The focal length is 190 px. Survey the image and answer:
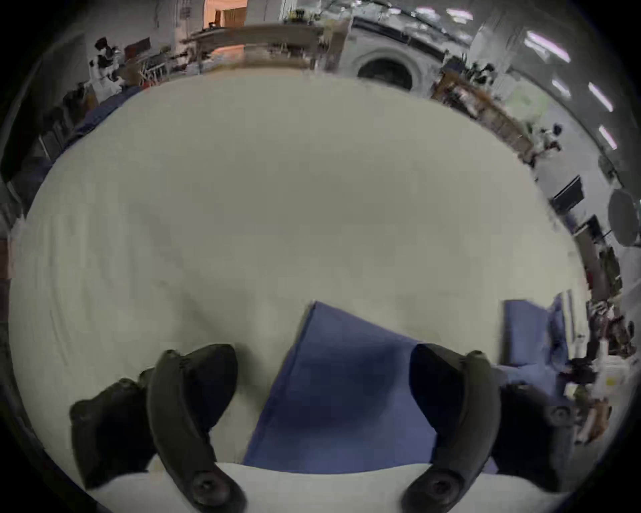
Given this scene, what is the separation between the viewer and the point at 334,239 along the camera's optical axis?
0.149 meters

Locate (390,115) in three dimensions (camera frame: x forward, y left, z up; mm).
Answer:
(260, -122, 249)

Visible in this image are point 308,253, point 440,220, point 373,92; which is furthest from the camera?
point 373,92

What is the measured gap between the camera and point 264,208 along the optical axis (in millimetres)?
148

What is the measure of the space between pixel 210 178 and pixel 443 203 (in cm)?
25.4

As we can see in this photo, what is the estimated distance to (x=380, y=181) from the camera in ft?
0.592

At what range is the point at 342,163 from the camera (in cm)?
18.0

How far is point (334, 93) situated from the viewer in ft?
0.862

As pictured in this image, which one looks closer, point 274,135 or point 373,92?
point 274,135

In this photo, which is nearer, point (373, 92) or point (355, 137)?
point (355, 137)

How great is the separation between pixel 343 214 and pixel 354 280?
0.056 m

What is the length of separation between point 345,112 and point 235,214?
0.754 ft

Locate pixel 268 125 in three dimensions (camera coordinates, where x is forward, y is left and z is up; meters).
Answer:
(0.189, 0.063, 0.159)

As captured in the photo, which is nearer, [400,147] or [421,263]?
[421,263]

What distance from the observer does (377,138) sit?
0.707 ft

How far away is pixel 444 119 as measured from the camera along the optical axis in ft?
1.097

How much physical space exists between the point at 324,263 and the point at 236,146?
156 millimetres

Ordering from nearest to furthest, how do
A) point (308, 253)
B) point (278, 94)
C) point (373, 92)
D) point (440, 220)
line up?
1. point (308, 253)
2. point (440, 220)
3. point (278, 94)
4. point (373, 92)

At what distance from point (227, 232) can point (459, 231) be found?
0.233m

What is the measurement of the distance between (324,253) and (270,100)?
0.852ft

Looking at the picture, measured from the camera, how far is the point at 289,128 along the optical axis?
0.192 meters

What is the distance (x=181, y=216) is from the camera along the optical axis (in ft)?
0.437

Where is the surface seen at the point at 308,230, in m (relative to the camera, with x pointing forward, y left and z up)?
(0.147, 0.010, 0.021)
